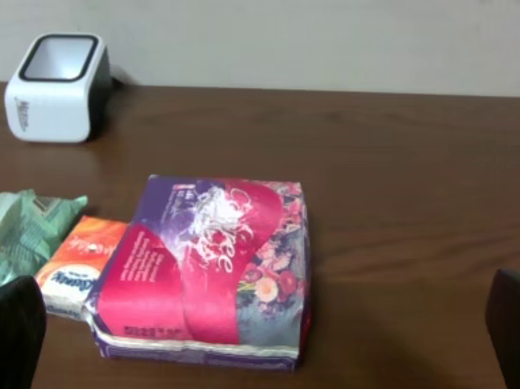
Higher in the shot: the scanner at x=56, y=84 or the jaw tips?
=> In the shot, the scanner at x=56, y=84 appears higher than the jaw tips.
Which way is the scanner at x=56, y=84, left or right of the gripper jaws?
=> Looks like left.
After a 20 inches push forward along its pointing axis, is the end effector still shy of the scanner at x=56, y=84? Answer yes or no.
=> no
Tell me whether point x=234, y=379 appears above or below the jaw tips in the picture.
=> In the picture, point x=234, y=379 is below the jaw tips.
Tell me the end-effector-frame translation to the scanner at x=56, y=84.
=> Go 8.1 inches to the left, 1.9 inches down and 14.1 inches forward.
